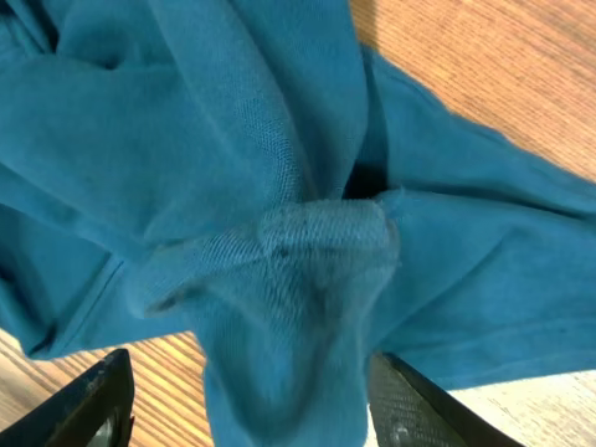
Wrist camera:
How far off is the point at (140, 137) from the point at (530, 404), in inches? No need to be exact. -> It comes to 10in.
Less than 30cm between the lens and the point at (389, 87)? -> yes
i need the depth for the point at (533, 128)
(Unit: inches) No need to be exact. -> The camera is 8in from the point at (533, 128).
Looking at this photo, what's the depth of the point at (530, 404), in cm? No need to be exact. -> It's roughly 24cm from the lens.
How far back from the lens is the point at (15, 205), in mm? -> 225mm from the camera.
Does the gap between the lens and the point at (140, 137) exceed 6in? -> yes
